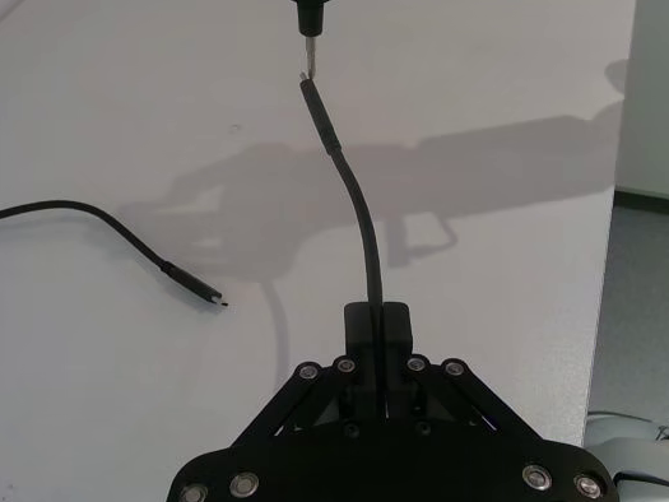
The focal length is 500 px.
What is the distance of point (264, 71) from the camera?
37.8 centimetres

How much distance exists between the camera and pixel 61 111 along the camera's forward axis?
341mm

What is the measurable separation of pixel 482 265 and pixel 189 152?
7.54 inches

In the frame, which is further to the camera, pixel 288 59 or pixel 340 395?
pixel 288 59

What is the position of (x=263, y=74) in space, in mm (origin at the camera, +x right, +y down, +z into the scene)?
(-52, -130, 375)

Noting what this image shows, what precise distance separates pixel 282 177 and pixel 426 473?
9.09 inches

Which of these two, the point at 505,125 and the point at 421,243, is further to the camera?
the point at 505,125

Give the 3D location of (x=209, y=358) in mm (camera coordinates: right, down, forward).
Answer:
(-58, 50, 234)

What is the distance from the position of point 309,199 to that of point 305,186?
10mm

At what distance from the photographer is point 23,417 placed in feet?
0.712

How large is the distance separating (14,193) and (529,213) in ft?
0.980

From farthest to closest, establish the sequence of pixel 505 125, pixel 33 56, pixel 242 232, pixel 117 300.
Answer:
pixel 33 56 → pixel 505 125 → pixel 242 232 → pixel 117 300

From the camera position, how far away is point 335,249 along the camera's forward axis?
275mm

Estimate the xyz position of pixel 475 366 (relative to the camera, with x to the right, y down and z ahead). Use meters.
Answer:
(0.067, 0.055, 0.233)

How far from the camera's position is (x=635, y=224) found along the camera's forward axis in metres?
1.558

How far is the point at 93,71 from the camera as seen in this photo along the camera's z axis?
1.216 ft

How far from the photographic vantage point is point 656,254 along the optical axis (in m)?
1.488

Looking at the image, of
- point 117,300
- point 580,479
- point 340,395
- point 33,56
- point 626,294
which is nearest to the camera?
point 580,479

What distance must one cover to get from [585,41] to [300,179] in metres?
0.259

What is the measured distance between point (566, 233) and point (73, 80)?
1.132ft

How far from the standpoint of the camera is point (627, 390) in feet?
3.953

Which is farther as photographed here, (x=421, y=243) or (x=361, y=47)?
(x=361, y=47)

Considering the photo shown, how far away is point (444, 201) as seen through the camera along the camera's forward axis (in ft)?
0.970
